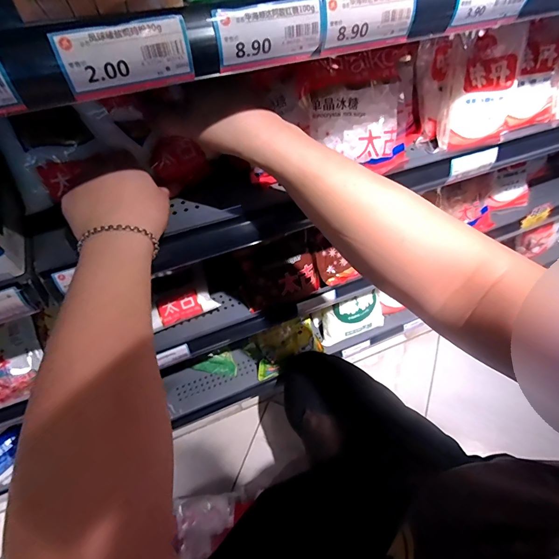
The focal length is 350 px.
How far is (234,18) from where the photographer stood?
0.232m

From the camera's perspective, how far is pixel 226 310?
0.608 meters

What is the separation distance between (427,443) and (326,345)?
12.28 inches

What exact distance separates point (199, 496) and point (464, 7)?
916 mm

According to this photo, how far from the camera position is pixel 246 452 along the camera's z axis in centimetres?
86.5

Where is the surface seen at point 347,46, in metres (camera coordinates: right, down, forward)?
(0.052, -0.179, 0.272)

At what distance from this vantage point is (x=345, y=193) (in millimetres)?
312

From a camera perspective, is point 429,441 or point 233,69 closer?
point 233,69

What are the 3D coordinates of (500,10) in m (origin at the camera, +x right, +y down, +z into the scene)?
(0.188, -0.228, 0.301)

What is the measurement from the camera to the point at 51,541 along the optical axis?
159 millimetres

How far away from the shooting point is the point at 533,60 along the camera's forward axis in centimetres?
46.2

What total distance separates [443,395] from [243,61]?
37.30 inches

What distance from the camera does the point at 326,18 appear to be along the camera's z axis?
251 mm

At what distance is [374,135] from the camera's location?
1.360 feet

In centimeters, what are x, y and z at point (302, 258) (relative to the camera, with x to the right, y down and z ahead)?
(3.8, -3.4, 58.8)

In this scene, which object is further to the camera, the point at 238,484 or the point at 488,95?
the point at 238,484

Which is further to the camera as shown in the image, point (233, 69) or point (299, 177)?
point (299, 177)

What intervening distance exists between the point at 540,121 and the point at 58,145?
62.3 cm

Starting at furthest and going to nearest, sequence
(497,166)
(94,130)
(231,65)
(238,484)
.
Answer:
(238,484) → (497,166) → (94,130) → (231,65)

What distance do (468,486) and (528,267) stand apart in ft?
0.625

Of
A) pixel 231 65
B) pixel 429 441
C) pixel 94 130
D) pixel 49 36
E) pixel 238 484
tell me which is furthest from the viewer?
pixel 238 484

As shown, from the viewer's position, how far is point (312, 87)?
0.395 meters

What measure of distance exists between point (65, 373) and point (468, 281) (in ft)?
1.009
